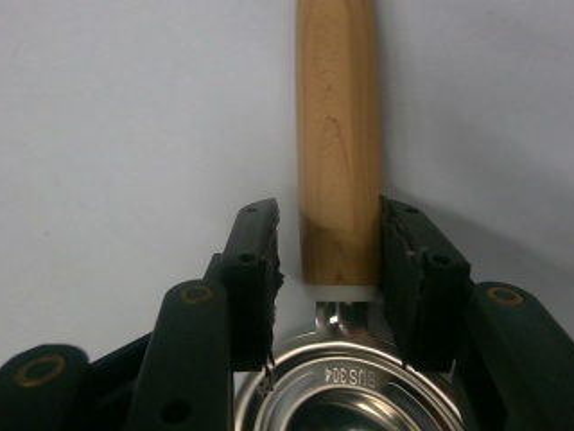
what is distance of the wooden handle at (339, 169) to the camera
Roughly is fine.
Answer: 0.09 m or so.
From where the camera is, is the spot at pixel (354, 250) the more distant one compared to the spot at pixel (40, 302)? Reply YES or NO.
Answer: NO
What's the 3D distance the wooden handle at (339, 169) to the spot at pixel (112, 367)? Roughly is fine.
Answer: Somewhere around 0.06 m.
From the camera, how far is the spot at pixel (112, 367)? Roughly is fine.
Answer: Its depth is about 0.06 m.
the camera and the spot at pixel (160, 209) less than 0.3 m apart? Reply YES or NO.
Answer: YES
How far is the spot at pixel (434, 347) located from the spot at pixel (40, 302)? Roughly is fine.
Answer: 0.14 m or so.
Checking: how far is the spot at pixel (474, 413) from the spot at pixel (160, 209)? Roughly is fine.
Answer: Around 0.11 m.
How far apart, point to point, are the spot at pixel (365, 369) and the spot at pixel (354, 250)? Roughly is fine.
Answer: Just about 0.03 m.
